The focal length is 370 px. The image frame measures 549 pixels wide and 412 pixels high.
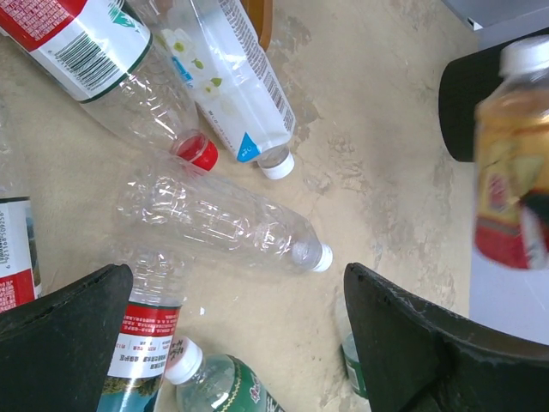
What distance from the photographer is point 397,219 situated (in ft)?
1.785

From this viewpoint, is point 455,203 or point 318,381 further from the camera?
point 455,203

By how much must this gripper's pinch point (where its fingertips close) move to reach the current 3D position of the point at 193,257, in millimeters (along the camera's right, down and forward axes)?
(-53, 18, 159)

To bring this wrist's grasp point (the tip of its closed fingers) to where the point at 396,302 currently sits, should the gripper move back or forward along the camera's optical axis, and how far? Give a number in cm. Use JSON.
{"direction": "back", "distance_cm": 4.6}

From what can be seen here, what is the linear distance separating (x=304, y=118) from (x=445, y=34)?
1.360 feet

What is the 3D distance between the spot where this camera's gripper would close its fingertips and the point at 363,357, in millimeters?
57

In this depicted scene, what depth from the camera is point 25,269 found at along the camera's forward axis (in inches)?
6.99

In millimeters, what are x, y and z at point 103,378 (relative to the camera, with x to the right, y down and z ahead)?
(-57, 58, 119)

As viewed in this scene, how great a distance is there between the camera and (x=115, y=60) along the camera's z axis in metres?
0.197

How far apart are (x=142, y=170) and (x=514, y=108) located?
0.274m

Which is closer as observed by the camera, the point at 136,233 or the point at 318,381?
the point at 136,233

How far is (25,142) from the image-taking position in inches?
8.79

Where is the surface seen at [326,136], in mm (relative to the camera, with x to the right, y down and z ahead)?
(59, -80, 430)

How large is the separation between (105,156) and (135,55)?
0.084 meters

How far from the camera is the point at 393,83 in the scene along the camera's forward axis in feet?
1.748

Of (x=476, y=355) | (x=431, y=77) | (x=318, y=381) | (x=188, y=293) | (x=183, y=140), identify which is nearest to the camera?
(x=476, y=355)

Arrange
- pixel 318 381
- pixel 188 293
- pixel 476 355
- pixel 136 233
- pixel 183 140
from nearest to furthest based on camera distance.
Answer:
pixel 476 355
pixel 136 233
pixel 183 140
pixel 188 293
pixel 318 381

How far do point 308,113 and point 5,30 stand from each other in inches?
11.33

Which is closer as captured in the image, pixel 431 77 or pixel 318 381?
pixel 318 381

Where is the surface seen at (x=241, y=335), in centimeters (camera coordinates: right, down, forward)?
(-3.2, 12.2, 34.5)

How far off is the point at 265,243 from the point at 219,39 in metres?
0.150

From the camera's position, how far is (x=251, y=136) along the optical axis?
28.6cm

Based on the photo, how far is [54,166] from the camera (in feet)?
0.769

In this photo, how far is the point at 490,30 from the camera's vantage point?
782 millimetres

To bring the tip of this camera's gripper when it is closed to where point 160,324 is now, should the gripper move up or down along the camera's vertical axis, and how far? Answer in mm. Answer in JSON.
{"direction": "down", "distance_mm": 47}

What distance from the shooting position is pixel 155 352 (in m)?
0.219

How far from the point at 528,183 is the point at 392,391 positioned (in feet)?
0.855
